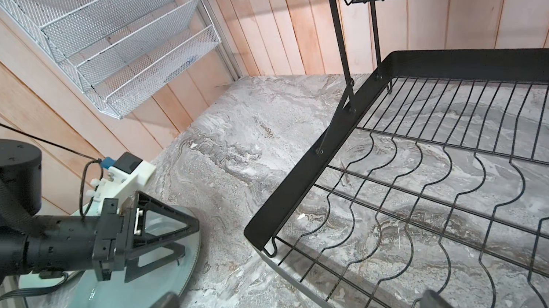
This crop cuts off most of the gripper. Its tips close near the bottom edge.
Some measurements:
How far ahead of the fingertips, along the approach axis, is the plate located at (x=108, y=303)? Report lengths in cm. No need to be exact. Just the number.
19
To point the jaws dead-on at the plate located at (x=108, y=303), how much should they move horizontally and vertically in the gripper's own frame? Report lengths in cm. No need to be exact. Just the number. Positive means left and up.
29, -26
